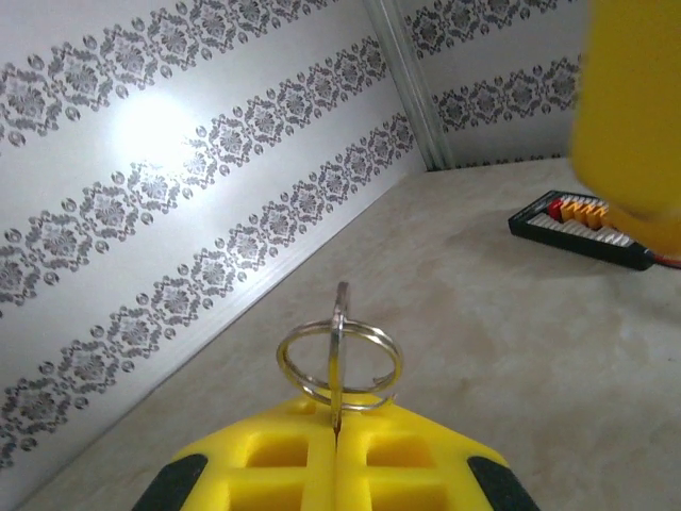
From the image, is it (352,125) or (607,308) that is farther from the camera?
(352,125)

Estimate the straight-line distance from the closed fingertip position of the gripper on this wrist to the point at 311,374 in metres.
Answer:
0.319

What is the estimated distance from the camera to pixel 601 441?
0.777ft

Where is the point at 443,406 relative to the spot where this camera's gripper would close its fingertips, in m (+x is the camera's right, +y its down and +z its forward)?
(0.080, 0.073, 0.212)

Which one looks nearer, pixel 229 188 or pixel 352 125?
pixel 229 188

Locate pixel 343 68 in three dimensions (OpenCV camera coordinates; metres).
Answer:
(0.015, -0.301, 0.659)

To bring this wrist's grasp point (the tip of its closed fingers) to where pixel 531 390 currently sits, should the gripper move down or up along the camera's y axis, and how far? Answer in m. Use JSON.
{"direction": "down", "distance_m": 0.055}

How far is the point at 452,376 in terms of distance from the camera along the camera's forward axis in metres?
0.325

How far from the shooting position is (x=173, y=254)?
52.4cm

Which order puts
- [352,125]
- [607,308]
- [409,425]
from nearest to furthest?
[409,425], [607,308], [352,125]

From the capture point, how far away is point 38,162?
0.433 metres

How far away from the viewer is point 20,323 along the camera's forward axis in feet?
1.420

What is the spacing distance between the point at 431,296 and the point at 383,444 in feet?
1.192

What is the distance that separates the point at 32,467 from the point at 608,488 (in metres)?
0.531

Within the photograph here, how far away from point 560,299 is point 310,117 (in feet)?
1.443

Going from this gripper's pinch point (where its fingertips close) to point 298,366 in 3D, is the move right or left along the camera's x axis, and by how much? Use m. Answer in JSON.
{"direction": "left", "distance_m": 0.036}

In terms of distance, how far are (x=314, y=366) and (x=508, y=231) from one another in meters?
0.256

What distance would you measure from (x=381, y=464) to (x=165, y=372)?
1.676 ft

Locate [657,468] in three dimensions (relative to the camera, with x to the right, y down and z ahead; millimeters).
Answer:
(167, 108, 214)

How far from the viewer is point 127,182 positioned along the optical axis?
1.595 feet

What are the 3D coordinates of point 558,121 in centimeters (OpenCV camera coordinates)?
(32.8, -20.0, 60.5)

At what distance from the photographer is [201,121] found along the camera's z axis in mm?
533

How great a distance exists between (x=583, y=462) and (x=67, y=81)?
22.16 inches

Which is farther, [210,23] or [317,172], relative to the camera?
[317,172]

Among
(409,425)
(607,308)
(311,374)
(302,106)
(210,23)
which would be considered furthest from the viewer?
(302,106)

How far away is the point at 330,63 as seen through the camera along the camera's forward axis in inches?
25.35

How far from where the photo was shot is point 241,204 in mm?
574
